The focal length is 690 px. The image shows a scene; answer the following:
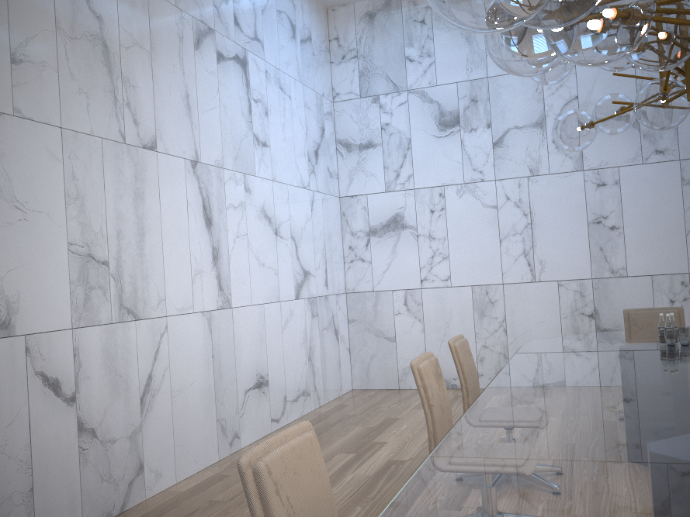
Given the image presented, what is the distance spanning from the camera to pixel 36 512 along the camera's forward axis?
12.6ft

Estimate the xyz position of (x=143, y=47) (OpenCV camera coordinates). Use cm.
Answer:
(-151, -158, 512)

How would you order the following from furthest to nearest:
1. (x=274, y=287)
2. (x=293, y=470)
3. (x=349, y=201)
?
(x=349, y=201) → (x=274, y=287) → (x=293, y=470)

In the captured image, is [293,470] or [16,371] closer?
[293,470]

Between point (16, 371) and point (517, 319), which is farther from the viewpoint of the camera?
point (517, 319)

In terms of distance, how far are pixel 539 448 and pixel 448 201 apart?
6322 mm

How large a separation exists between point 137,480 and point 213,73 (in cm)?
347

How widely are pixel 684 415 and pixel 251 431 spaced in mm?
4309

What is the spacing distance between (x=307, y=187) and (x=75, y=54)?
150 inches

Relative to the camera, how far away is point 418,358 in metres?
3.74

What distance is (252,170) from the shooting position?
6671 millimetres

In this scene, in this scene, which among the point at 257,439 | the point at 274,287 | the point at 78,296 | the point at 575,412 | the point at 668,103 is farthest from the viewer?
the point at 274,287

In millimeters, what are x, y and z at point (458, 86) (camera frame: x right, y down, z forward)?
(1387, -2111, 8442)

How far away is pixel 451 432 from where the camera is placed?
2.63 meters

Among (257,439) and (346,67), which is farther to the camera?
(346,67)

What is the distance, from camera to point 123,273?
472cm

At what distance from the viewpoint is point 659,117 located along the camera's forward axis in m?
3.62

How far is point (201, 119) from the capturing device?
5.84 m

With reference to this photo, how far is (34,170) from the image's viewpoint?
13.2 feet

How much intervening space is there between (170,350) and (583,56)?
13.4 feet

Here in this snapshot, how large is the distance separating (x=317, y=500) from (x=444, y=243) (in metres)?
6.58

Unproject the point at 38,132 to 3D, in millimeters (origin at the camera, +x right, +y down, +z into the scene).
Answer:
(-1823, -752, 4070)

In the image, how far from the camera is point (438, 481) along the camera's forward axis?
6.67 ft
